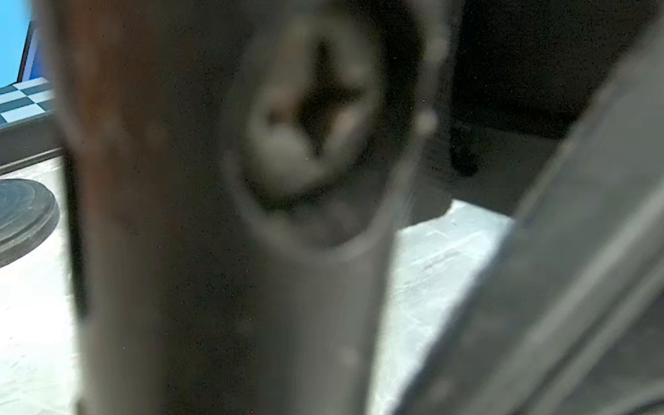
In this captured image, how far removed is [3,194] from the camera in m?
0.313

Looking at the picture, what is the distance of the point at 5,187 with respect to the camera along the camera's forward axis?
1.063 feet

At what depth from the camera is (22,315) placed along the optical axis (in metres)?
0.236

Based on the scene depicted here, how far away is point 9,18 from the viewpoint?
1.932 feet

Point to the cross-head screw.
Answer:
[316, 115]

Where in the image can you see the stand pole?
(216, 275)

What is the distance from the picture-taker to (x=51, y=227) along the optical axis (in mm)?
307
